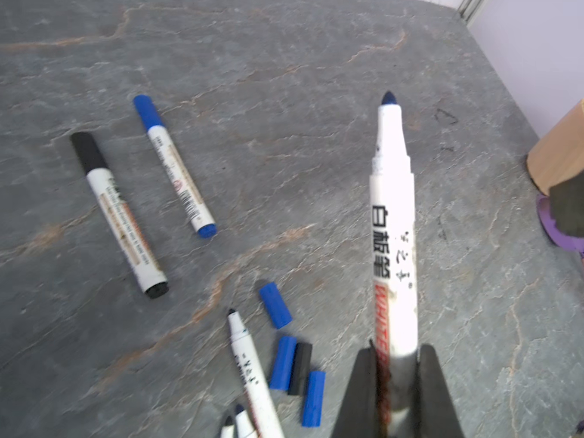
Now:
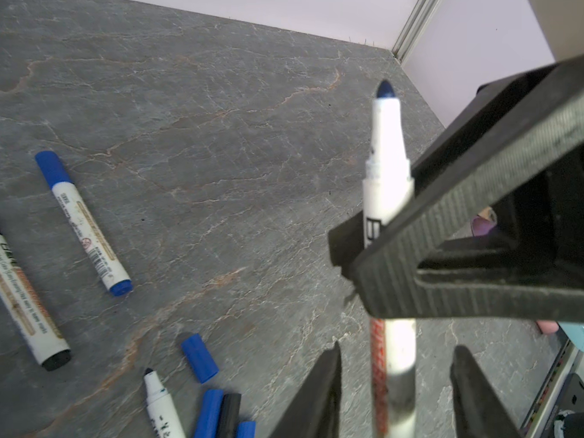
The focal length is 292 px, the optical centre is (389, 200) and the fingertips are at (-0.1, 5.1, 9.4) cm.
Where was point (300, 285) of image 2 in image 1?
[365, 247]
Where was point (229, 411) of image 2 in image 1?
[301, 360]
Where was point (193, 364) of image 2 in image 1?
[270, 310]
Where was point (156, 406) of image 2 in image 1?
[239, 344]
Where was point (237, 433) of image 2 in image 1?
[309, 380]
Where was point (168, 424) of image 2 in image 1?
[250, 363]
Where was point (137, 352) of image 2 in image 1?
[222, 292]
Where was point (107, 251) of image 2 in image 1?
[195, 195]
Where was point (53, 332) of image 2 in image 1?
[153, 264]
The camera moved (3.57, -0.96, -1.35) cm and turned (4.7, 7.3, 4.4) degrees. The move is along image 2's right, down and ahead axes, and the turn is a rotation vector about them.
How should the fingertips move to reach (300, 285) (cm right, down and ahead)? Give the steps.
In image 1: (365, 247)
Lens distortion: small
Without the rotation = (365, 247) rotated by (-4.7, -7.3, -4.4) degrees = (331, 276)
Disparity in x = 331 - 300 = 31 px
Pixels from centre = 331 - 389 = -58 px
Depth = (focal length * move right - pixels from centre * move ahead) / disparity = (292 * 3.57 - (-58) * (-1.35)) / 31 = (1042.44 - 78.3) / 31 = 964.14 / 31 = 31.1 cm
Right of the camera ≈ -9.6 cm
Down from the camera ≈ 8.4 cm
Offset = (right, down, depth) - fingertips = (-9.6, 8.4, 31.1) - (-0.1, 5.1, 9.4) = (-9.5, 3.3, 21.7) cm
Between the fingers? no
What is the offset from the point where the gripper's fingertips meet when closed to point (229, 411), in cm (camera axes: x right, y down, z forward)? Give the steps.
In image 1: (301, 360)
Lens distortion: small
Without the rotation = (301, 360) rotated by (-4.7, -7.3, -4.4) degrees = (268, 410)
Disparity in x = 268 - 229 = 39 px
Pixels from centre = 268 - 389 = -121 px
Depth = (focal length * move right - pixels from centre * move ahead) / disparity = (292 * 3.57 - (-121) * (-1.35)) / 39 = (1042.44 - 163.35) / 39 = 879.09 / 39 = 22.5 cm
Right of the camera ≈ -12.5 cm
Down from the camera ≈ 15.3 cm
Offset = (right, down, depth) - fingertips = (-12.5, 15.3, 22.5) - (-0.1, 5.1, 9.4) = (-12.4, 10.2, 13.1) cm
Between the fingers? no
